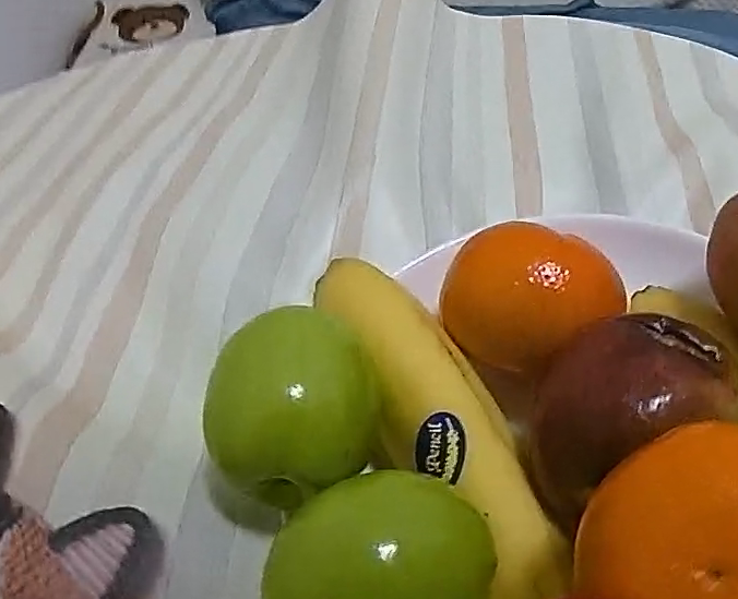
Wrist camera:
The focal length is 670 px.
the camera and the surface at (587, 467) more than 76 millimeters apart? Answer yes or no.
yes
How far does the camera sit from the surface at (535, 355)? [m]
0.193 meters
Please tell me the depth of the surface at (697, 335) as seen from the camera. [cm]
16.0 centimeters
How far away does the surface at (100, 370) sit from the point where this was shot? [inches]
9.1 inches
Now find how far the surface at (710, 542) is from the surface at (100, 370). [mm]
207 millimeters
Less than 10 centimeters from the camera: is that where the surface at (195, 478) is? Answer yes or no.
no
